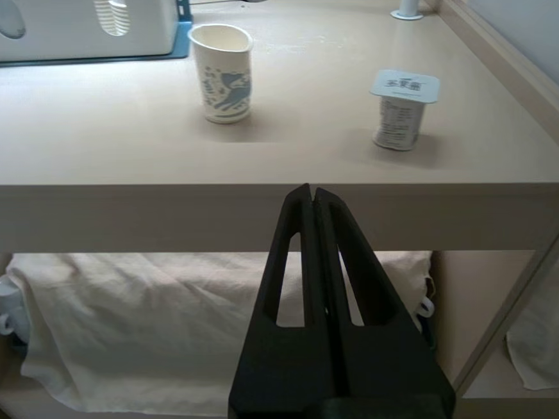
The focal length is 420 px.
### In terms of depth, which comes first from the camera: the point at 231,312 or the foil lid located at 406,85? Answer in a sentence.
Weighing the point at 231,312 against the foil lid located at 406,85 for camera distance, the nearer is the foil lid located at 406,85.

### camera to the point at 166,277 distance pls
Report lengths in millimeters. Answer in a sentence.
From the lens, the point at 166,277 is about 712 millimeters away.

### How far is the foil lid located at 406,85 to the white paper cup located at 224,73 in millimeters? Answer in a sentence.
distance from the foil lid located at 406,85 to the white paper cup located at 224,73 is roughly 180 millimeters

### What distance separates the white paper cup located at 224,73 from the camera in millimeters? Answer in a sentence.
Along the camera's viewing axis, the white paper cup located at 224,73 is 425 millimeters out.

### Report the point-to-point distance between the point at 387,57 and the point at 166,277. Report lengths in millimeters. Answer in a sentence.
The direct distance between the point at 387,57 and the point at 166,277 works out to 496 millimeters.

